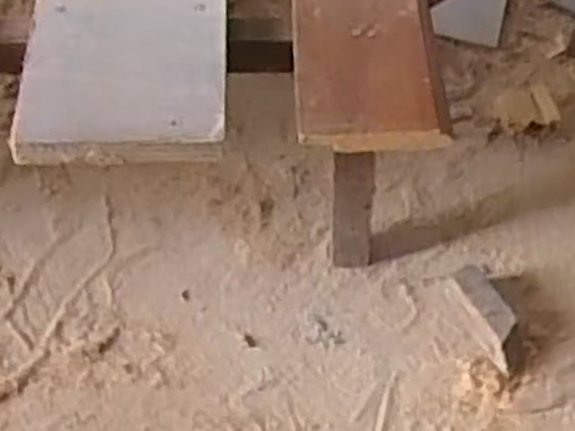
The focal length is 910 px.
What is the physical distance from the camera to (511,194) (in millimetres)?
723

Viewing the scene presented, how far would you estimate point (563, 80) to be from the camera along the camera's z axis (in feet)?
2.560

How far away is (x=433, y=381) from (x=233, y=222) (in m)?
0.195

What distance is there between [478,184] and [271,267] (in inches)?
7.10

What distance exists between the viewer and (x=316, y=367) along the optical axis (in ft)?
2.114

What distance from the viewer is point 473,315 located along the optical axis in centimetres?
63.5

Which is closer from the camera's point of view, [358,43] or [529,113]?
[358,43]

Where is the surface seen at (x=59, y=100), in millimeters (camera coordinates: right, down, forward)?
(-122, -61, 479)

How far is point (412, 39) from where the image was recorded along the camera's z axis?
20.46 inches

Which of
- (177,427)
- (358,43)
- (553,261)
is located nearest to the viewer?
(358,43)

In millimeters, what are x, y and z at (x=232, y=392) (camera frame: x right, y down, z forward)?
(-38, 122, 634)

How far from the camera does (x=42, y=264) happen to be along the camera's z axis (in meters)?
0.695

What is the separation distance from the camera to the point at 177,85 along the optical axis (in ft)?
1.601

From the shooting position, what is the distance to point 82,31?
508 mm

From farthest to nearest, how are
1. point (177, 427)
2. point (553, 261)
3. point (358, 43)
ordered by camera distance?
point (553, 261) → point (177, 427) → point (358, 43)

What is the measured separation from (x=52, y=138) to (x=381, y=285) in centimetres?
30.2

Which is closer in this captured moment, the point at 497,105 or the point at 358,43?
the point at 358,43

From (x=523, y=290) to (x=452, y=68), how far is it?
0.222 meters

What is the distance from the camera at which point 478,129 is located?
2.485 ft

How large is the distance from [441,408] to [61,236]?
1.033 ft

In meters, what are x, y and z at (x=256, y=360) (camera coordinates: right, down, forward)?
(-0.022, 0.102, 0.647)

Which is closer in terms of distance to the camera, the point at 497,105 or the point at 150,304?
the point at 150,304
